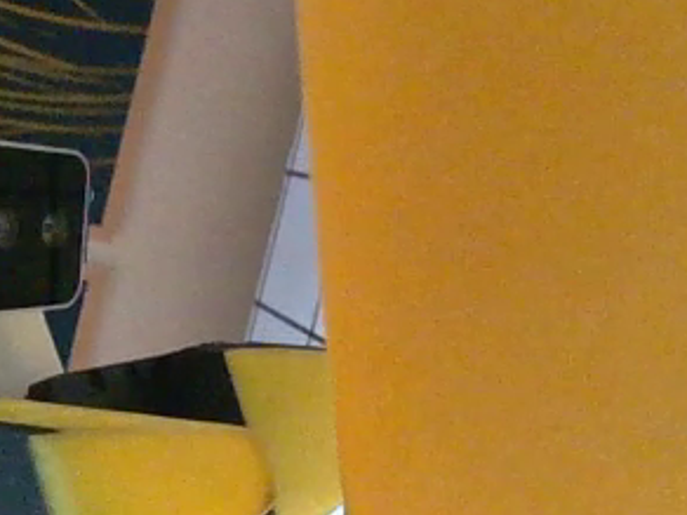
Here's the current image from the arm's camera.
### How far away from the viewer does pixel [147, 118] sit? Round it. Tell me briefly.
Pixel [147, 118] lies at roughly 71 cm from the camera.

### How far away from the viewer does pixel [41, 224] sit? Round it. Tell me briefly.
Pixel [41, 224] lies at roughly 24 cm from the camera.

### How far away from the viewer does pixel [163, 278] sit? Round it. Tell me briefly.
Pixel [163, 278] lies at roughly 73 cm from the camera.

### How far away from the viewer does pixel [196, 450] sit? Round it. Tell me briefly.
Pixel [196, 450] lies at roughly 16 cm from the camera.

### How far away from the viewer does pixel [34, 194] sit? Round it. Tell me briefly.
Pixel [34, 194] lies at roughly 24 cm from the camera.

